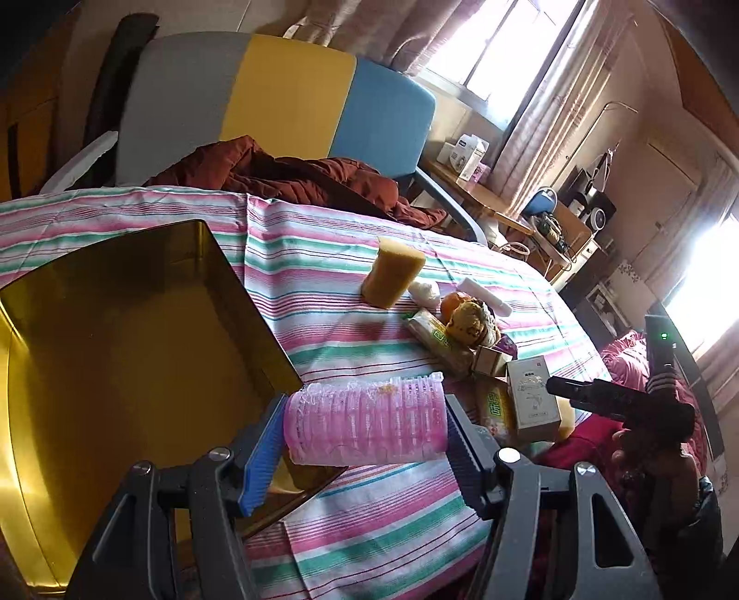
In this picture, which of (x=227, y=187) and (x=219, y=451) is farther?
(x=227, y=187)

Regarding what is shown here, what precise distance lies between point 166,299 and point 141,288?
0.037 m

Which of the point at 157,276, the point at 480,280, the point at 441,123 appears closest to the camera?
the point at 157,276

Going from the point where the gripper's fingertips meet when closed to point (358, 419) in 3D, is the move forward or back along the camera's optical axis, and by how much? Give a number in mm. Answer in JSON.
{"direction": "back", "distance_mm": 30}

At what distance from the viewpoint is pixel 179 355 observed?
21.0 cm

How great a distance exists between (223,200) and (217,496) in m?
0.437

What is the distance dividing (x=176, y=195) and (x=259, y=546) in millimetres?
464

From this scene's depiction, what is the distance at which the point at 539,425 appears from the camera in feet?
0.797

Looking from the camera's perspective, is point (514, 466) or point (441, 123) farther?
point (441, 123)

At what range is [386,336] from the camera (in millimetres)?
326

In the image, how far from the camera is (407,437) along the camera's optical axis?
96 millimetres

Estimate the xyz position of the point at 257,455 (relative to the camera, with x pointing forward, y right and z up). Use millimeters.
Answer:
(77, -33, -41)

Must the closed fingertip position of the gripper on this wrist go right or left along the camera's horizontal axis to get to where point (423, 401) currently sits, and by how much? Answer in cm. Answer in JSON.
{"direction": "right", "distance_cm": 2.3}

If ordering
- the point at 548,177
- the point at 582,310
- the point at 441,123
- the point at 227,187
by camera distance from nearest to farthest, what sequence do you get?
the point at 227,187, the point at 441,123, the point at 548,177, the point at 582,310

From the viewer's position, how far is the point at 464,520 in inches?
8.01

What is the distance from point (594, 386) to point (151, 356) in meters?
0.381

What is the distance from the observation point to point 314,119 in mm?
754

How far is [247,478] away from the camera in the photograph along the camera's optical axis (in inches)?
2.65

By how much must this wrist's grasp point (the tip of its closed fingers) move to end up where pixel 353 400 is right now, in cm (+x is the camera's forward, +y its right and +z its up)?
(-2.5, -0.4, 0.5)

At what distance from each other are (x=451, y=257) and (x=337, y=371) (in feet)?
1.307

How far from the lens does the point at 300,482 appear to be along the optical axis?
0.188 meters

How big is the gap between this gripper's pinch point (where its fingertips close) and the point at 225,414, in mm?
133

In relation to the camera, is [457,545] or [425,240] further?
[425,240]

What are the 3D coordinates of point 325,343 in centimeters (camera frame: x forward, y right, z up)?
(28.1, -3.8, -2.1)

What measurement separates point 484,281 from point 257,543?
0.577 meters

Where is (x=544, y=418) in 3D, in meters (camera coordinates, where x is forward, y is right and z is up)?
(0.244, 0.192, -0.102)

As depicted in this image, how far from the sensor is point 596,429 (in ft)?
0.830
